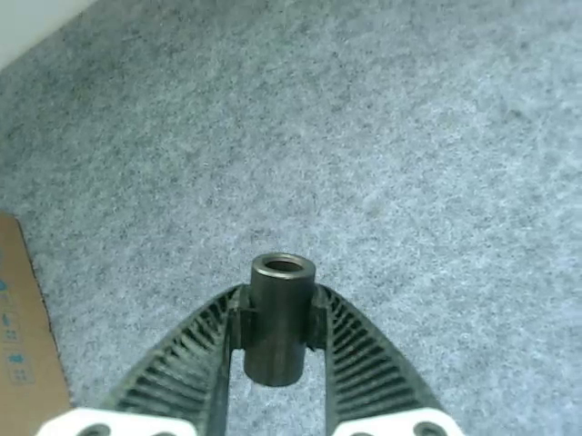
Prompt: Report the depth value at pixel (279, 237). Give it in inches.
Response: 8.2 in

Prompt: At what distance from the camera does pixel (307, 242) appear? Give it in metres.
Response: 0.204 m

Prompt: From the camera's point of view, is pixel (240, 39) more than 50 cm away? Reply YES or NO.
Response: NO

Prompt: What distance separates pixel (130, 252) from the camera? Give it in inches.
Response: 9.2 in

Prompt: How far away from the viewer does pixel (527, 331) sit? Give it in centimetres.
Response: 16.4 cm

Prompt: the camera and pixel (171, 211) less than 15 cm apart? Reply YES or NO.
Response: NO

